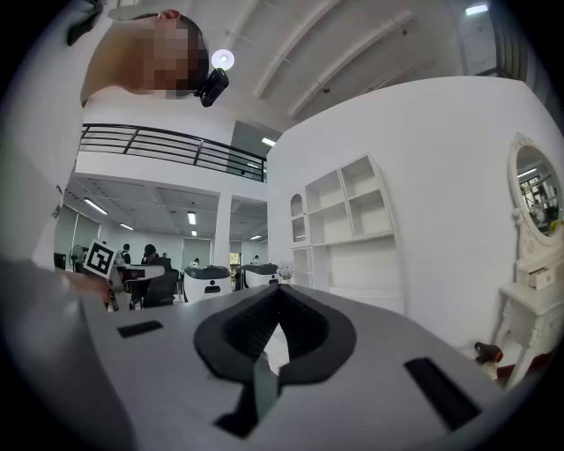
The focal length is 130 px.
3D distance between the point at 217,147 and the point at 272,119: 7 feet
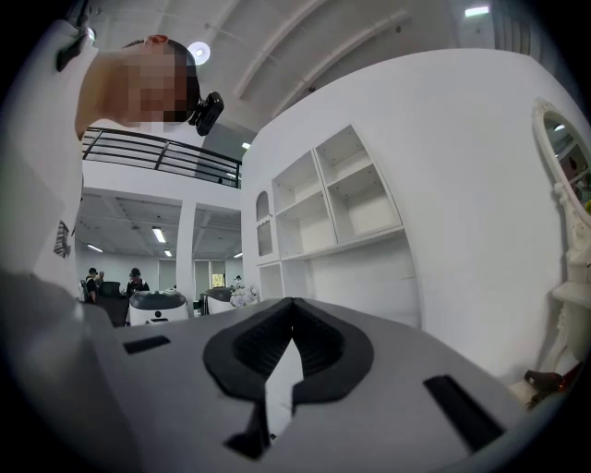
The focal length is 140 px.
3D distance between the point at 333,195 and the point at 235,246: 16 feet
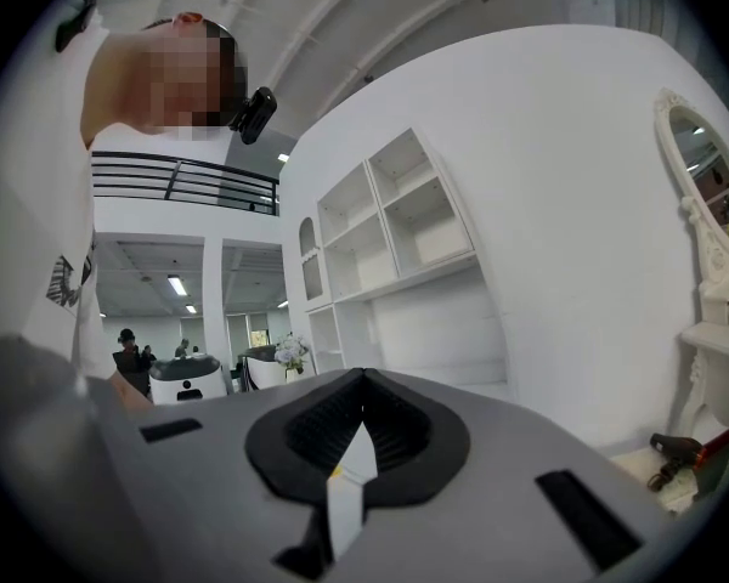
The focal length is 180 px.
3D distance between the point at 349,303 and the point at 246,202: 8 feet
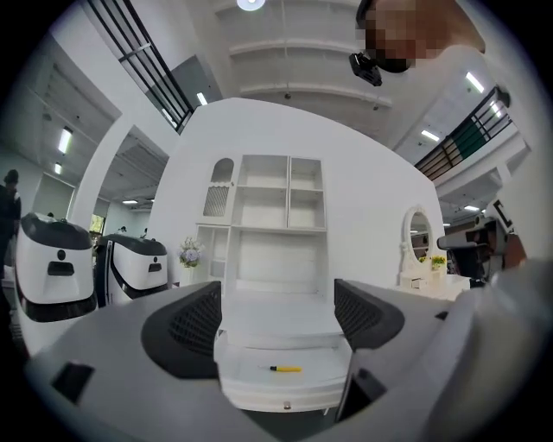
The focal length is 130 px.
3D distance between the point at 233,217 and the point at 207,106: 8 feet
